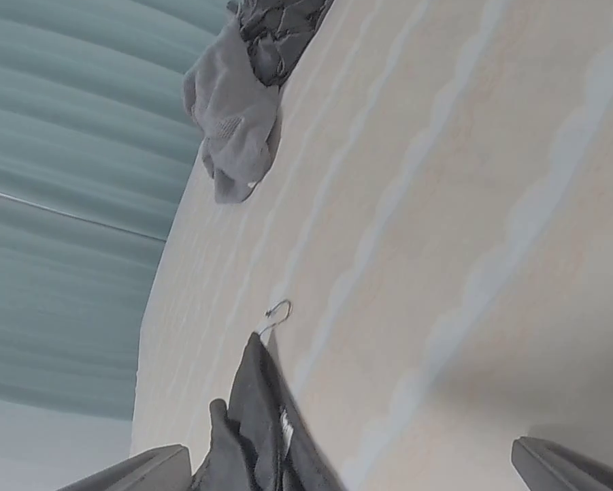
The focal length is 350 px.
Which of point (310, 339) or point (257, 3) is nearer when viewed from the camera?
point (310, 339)

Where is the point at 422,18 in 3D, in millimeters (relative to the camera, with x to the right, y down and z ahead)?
(71, -148, 200)

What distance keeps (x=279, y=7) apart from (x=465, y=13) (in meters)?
0.307

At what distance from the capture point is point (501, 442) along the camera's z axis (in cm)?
8.9

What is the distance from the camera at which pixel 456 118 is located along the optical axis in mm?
152

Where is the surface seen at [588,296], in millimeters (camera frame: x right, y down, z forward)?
(79, 13, 81)

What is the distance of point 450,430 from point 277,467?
12.2 cm

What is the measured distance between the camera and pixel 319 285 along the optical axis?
220 millimetres

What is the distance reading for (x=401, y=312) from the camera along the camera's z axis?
0.488ft

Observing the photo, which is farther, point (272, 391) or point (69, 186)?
point (69, 186)

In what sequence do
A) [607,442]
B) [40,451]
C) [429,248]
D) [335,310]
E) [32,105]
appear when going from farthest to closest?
[40,451] → [32,105] → [335,310] → [429,248] → [607,442]

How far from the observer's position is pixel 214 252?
50.6cm

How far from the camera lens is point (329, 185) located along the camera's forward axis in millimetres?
245

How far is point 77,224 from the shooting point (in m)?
1.594

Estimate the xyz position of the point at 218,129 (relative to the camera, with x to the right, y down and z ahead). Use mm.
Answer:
(-98, -129, 384)

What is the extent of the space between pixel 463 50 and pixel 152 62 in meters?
1.552

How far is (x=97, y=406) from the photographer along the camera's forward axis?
2223mm

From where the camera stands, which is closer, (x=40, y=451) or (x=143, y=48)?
(x=143, y=48)

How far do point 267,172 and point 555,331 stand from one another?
0.341 metres

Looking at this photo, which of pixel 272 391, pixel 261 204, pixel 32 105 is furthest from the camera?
pixel 32 105

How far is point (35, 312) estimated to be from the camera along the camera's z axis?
173.8cm

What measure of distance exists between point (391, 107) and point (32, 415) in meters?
2.988

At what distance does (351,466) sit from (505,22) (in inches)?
8.76
